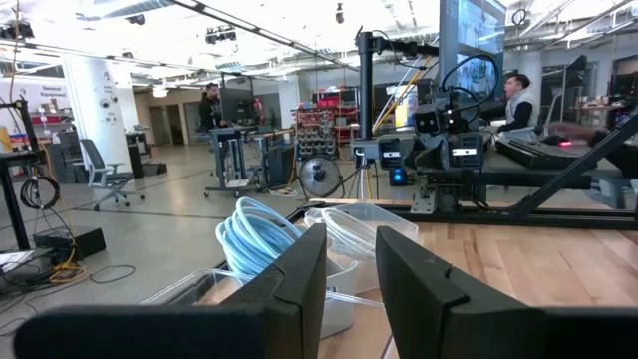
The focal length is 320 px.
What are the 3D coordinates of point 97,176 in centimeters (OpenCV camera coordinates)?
(-353.2, -11.0, 503.4)

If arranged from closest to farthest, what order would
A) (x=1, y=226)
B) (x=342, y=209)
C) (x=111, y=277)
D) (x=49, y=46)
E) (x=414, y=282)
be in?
1. (x=414, y=282)
2. (x=342, y=209)
3. (x=111, y=277)
4. (x=1, y=226)
5. (x=49, y=46)

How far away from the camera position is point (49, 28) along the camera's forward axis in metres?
4.317

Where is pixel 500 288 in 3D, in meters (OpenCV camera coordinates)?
(0.236, 0.139, 0.421)

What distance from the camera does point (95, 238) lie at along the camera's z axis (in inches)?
126.35

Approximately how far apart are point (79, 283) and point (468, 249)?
3.047 metres

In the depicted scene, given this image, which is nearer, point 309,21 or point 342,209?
point 342,209

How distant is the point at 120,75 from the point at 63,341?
21.440 ft

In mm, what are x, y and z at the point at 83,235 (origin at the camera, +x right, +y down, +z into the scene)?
(-2314, 513, 3101)

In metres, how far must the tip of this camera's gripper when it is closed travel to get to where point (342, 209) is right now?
0.466

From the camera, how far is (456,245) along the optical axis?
553 millimetres

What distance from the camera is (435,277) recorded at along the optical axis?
69 mm

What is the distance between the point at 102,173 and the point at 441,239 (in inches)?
227.77

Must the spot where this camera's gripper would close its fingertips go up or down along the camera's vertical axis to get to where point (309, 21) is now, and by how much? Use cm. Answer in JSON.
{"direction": "up", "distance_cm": 240.6}

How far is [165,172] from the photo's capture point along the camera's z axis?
614.0 centimetres

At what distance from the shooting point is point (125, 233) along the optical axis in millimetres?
3574

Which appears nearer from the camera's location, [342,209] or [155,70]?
[342,209]

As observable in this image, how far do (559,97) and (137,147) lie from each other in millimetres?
6624

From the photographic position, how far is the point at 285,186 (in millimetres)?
4812

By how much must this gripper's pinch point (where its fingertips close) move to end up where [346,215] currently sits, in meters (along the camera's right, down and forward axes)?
(0.031, 0.036, 0.432)

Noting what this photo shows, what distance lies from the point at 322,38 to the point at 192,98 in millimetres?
2571

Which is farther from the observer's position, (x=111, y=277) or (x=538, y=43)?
(x=538, y=43)

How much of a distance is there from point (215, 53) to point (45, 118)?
109.36 inches

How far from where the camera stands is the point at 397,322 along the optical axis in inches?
3.31

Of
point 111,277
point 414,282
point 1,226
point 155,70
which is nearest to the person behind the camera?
point 414,282

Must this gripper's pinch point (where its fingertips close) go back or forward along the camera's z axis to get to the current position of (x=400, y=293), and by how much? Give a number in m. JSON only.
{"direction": "back", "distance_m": 0.028}

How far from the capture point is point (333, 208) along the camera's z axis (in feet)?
1.803
